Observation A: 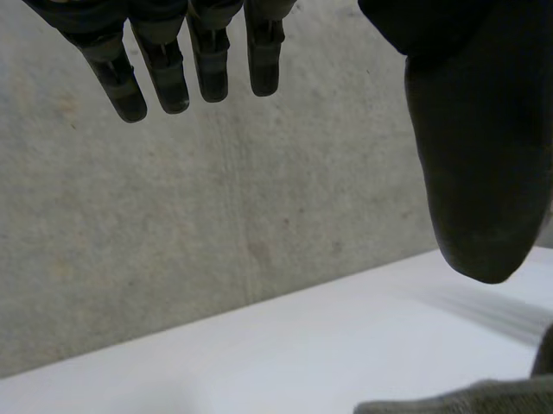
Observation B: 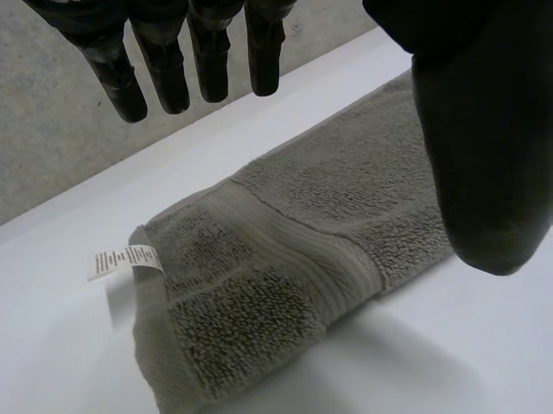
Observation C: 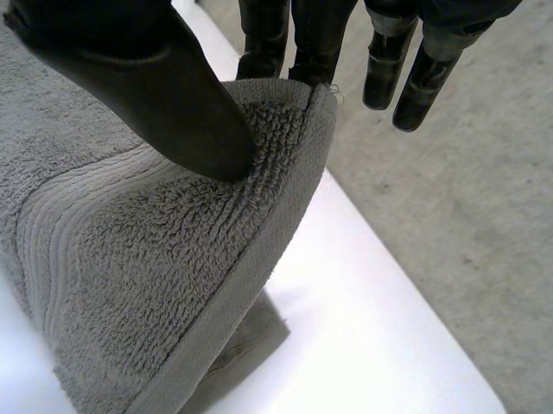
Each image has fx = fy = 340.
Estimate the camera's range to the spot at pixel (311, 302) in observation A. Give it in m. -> That's 0.654 metres.
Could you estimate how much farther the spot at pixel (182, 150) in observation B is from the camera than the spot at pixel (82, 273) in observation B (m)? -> The gap is 0.223 metres.
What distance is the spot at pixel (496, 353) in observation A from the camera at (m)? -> The camera is 0.468 metres from the spot at pixel (496, 353) in observation A.
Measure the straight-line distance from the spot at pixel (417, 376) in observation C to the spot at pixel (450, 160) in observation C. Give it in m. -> My estimate is 0.370 metres.
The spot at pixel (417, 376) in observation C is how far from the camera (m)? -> It's 0.500 metres away.
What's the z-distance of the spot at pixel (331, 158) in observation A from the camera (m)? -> Approximately 0.728 metres.
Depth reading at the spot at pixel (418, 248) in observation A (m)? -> The camera is 0.844 metres from the spot at pixel (418, 248) in observation A.
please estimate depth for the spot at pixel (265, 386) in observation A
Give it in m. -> Estimated at 0.416 metres.
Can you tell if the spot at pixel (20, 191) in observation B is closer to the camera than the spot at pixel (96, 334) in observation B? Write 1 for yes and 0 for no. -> 0
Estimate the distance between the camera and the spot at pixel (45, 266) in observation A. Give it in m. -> 0.539 metres.
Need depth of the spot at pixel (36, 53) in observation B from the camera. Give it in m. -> Approximately 0.510 metres.
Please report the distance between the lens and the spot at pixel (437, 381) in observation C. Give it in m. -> I'd estimate 0.516 metres.
